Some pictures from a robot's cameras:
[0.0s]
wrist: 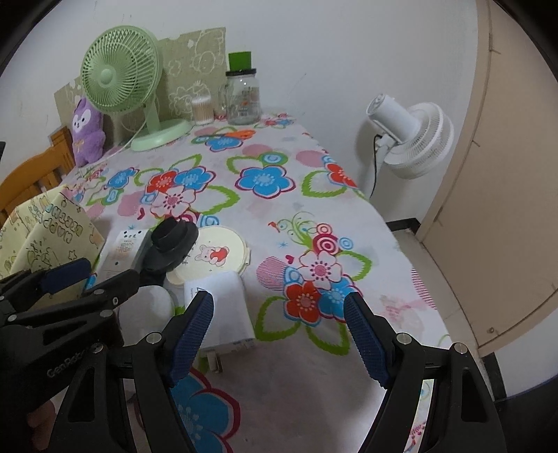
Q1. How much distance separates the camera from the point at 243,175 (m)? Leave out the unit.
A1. 0.297

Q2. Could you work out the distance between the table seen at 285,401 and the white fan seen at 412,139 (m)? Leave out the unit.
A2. 0.675

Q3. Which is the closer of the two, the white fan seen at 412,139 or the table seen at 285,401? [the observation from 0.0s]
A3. table

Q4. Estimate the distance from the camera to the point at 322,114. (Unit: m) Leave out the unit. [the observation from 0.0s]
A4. 0.607

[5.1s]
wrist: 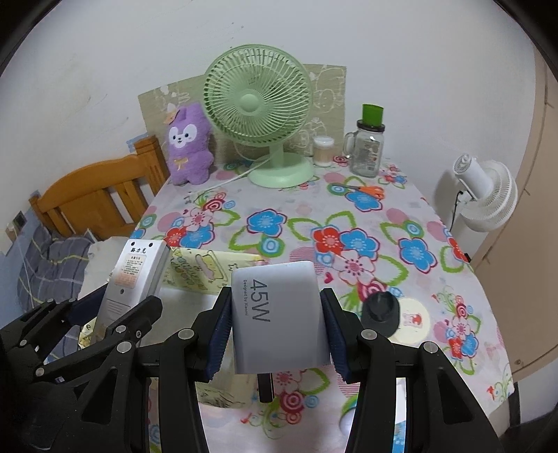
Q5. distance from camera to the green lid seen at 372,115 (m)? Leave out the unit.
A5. 0.400

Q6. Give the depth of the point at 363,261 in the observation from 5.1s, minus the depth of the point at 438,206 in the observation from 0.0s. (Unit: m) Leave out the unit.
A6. -0.628

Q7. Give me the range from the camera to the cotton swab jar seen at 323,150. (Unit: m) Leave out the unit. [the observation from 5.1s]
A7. 0.526

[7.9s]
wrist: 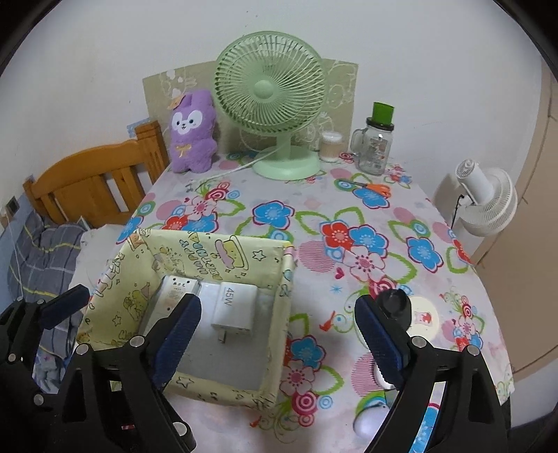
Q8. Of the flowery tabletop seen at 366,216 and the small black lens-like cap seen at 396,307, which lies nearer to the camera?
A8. small black lens-like cap

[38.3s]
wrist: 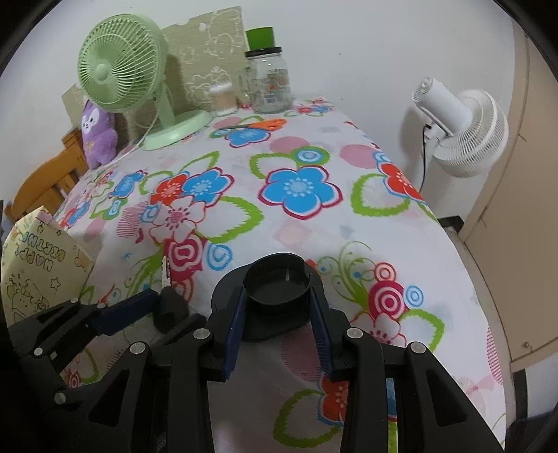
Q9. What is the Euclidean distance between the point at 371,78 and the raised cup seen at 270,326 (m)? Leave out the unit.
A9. 0.635

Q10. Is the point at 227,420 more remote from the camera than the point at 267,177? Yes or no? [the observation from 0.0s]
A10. no

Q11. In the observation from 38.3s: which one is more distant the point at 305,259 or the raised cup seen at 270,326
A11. point at 305,259

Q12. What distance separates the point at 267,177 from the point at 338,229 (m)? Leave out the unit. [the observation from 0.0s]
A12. 0.130

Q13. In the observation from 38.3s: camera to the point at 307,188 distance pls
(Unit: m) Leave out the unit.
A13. 0.207

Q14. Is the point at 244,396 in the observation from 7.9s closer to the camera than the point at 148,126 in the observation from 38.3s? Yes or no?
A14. yes

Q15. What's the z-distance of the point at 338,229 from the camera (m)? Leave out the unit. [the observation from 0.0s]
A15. 0.225

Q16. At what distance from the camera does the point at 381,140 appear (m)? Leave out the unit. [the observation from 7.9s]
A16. 0.432

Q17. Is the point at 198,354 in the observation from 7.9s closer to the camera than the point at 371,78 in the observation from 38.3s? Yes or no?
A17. yes

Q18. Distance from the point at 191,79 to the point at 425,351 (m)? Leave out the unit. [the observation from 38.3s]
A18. 0.624

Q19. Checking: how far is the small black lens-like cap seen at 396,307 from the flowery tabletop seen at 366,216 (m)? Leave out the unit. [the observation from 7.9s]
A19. 0.198

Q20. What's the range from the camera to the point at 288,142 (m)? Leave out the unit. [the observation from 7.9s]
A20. 0.474

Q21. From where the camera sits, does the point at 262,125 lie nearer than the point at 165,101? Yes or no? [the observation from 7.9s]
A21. yes

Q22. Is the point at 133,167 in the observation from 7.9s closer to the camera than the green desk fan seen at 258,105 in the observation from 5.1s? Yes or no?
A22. no

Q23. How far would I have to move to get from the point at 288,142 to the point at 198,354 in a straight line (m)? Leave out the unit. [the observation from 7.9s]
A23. 0.463

